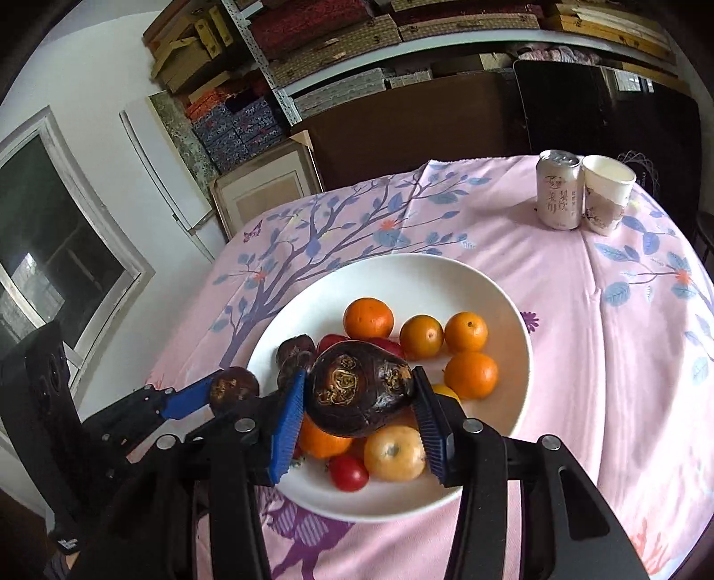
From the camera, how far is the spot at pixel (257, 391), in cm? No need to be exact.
Its depth is about 16 cm.
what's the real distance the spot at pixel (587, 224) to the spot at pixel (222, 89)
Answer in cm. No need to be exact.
Roughly 164 cm in a straight line.
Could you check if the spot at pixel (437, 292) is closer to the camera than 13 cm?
Nope
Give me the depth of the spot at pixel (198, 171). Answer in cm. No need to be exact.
I'd say 123 cm.
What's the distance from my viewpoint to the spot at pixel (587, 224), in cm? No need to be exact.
The spot at pixel (587, 224) sits about 25 cm away.
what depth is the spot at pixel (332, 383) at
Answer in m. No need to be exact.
The camera is 0.11 m from the spot at pixel (332, 383).
